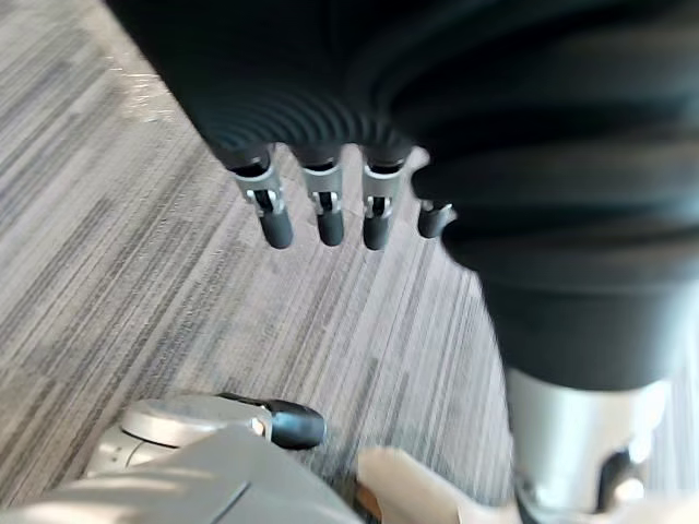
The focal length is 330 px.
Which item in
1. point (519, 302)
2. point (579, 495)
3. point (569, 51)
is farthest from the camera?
point (579, 495)

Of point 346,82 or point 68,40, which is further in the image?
point 68,40

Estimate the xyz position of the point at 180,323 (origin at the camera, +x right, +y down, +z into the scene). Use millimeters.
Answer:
(-289, 84, 538)

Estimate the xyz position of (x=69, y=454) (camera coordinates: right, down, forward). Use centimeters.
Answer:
(-40.0, 25.2, 45.3)

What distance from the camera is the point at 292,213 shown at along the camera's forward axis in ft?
2.075

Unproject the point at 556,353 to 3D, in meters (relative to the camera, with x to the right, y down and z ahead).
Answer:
(0.041, 0.017, 0.069)

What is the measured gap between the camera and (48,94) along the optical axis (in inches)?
21.75

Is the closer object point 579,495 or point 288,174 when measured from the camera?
point 579,495

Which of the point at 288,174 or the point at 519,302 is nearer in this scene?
the point at 519,302

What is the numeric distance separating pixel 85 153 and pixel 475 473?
2.925 ft

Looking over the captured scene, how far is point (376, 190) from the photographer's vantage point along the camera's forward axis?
5.83 inches

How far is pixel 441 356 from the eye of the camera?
2.143ft

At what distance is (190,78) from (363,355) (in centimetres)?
57.5

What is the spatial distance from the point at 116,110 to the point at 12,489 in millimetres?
597

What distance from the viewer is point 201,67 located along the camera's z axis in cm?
6.6

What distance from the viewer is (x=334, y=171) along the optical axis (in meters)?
0.140

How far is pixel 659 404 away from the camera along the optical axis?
7.5 cm

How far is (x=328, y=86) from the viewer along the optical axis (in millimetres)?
67

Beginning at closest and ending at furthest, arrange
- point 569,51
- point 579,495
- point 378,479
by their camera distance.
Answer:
point 569,51 < point 579,495 < point 378,479

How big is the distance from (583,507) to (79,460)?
0.609 m

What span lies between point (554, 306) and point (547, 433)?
4.0cm

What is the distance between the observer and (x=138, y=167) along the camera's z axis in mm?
575

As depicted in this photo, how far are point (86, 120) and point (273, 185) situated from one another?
0.649 metres
